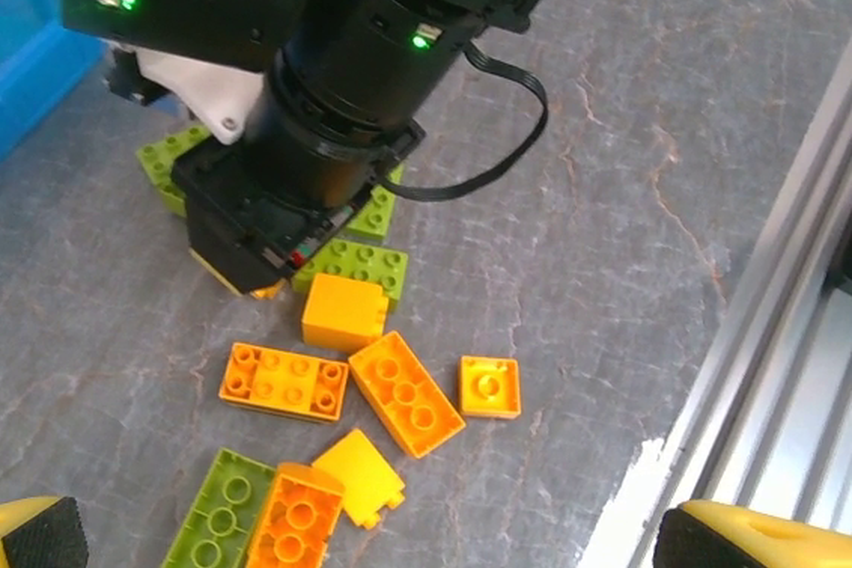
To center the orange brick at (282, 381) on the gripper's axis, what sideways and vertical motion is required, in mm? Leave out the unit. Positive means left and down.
(47, 101)
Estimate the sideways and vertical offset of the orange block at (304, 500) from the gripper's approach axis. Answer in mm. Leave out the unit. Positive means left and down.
(30, 126)
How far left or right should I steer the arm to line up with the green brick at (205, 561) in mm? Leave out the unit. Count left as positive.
77
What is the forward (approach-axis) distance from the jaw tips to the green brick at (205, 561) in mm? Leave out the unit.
127
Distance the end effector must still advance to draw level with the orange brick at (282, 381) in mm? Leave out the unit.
196
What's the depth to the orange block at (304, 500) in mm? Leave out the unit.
272
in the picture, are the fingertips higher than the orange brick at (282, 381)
no
